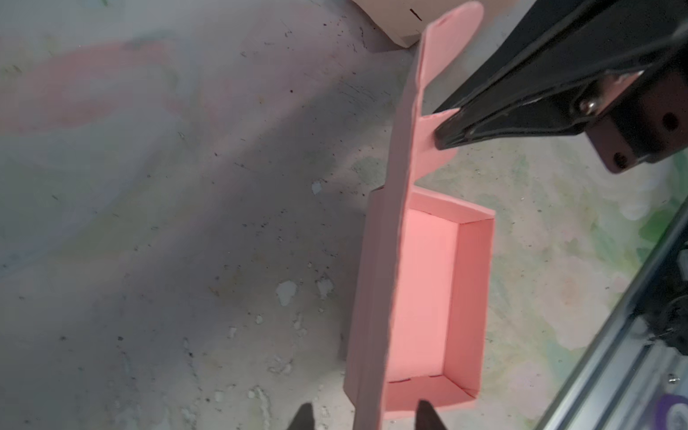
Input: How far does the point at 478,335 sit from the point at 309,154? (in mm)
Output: about 228 mm
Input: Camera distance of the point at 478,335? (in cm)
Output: about 23.4 cm
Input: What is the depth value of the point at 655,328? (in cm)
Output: about 29.6 cm
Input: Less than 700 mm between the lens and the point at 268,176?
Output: yes
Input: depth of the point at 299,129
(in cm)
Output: about 32.8 cm
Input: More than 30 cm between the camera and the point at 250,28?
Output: yes
